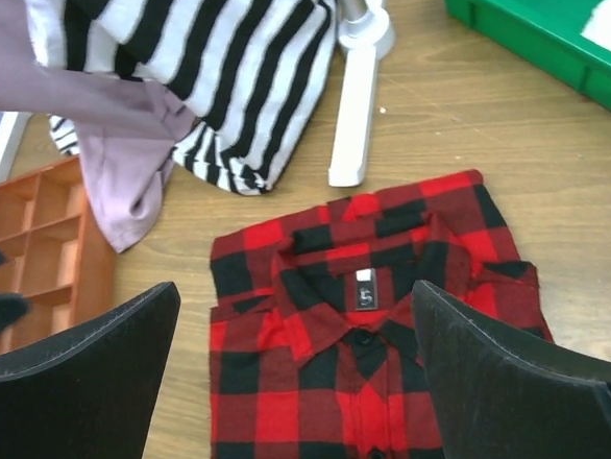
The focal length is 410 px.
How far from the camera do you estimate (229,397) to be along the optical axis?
0.349m

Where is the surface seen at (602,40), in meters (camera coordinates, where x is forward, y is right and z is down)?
(0.348, 0.254, -0.162)

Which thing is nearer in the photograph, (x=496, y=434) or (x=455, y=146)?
(x=496, y=434)

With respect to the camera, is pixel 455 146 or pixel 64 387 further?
pixel 455 146

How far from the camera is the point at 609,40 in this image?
1.130 feet

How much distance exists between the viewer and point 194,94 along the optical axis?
1.034ft

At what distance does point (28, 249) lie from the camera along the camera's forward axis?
483 millimetres

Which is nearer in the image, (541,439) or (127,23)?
(541,439)

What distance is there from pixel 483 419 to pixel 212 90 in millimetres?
306

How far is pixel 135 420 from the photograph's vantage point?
0.369 ft

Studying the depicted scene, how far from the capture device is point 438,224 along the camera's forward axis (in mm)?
326

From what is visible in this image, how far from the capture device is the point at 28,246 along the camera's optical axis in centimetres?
48.3

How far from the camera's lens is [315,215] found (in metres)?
0.383

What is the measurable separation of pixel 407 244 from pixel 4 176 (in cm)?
62.1

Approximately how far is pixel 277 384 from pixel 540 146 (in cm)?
30.4

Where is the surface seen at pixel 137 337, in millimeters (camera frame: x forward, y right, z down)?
(115, -48, 30)

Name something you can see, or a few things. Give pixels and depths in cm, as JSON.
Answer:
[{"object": "shirt", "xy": [359, 353], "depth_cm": 31.6}]

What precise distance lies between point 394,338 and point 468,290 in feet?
0.223
